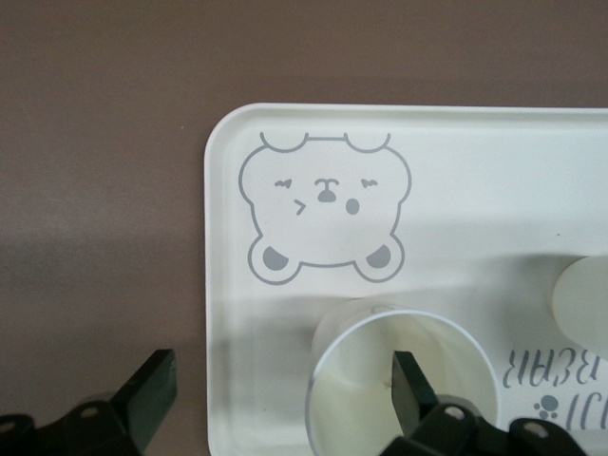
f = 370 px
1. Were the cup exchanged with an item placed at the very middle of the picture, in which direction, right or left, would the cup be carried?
left
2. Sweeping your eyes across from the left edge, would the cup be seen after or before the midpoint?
after
